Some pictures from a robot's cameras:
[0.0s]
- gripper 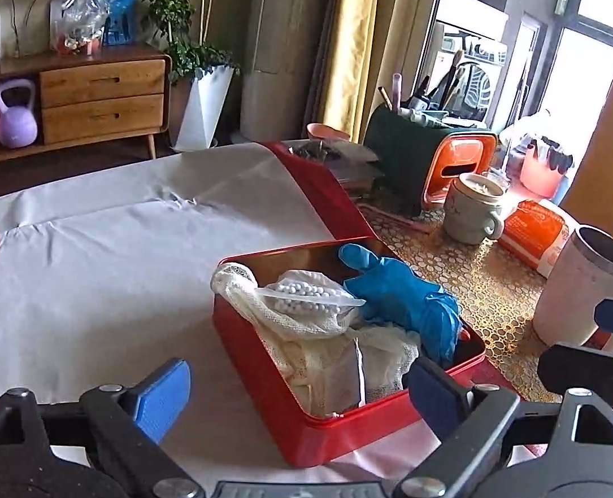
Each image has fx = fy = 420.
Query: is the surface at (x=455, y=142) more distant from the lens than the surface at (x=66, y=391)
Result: yes
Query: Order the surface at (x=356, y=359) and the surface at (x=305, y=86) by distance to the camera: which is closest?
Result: the surface at (x=356, y=359)
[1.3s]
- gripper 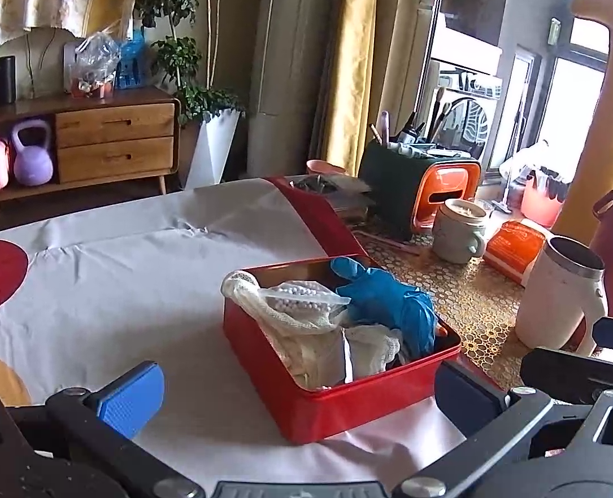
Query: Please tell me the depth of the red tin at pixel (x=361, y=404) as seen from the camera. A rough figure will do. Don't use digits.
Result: thirty-two centimetres
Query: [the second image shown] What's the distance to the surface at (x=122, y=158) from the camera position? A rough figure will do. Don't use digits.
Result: one hundred fifty-five centimetres
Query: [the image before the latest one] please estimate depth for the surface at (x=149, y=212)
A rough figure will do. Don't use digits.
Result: fifty centimetres
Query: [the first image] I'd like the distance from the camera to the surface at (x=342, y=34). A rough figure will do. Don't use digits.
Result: one hundred forty-seven centimetres
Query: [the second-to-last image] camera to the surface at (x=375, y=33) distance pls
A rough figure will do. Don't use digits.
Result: one hundred fifty-four centimetres
